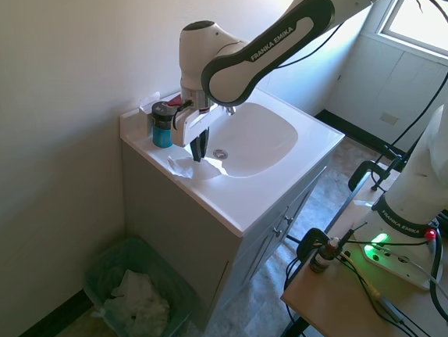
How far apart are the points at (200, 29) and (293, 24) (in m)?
0.195
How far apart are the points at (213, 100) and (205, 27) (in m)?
0.153
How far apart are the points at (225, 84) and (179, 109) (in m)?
0.152
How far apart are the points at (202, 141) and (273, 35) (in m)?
0.369
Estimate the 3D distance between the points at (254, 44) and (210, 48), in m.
0.131
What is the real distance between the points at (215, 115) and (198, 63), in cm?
18.4
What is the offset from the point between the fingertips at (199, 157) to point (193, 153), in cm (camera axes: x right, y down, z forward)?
-1.7, -1.0, -2.3
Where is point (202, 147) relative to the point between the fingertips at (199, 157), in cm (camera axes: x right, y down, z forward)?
0.8, -2.7, -1.4
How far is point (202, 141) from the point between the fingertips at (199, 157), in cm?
4.9
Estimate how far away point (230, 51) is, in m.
0.603
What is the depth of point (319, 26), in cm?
50.5
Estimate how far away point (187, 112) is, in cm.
71.4
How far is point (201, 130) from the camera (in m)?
0.776
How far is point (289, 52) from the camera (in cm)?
53.1
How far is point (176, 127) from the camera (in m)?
0.702
